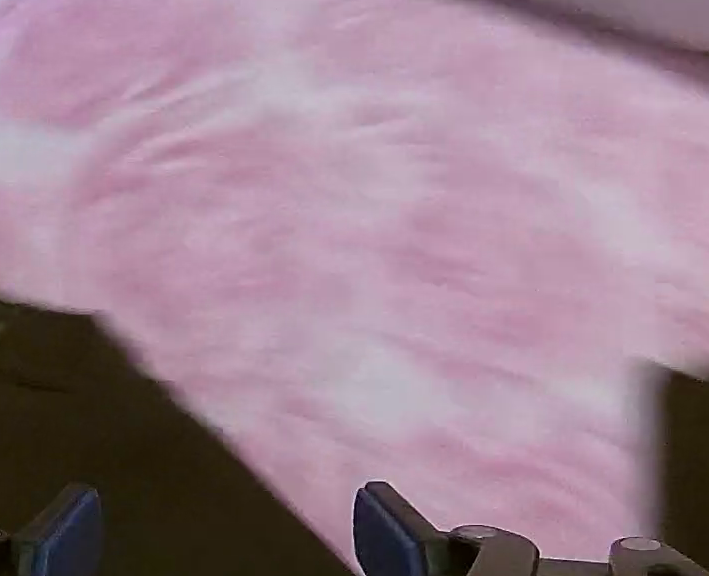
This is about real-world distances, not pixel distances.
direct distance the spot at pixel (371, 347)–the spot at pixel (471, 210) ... 3.0 inches
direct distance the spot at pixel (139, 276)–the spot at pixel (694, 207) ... 9.6 inches
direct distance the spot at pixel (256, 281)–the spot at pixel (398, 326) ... 1.9 inches
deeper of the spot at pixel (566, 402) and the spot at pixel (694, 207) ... The spot at pixel (694, 207)
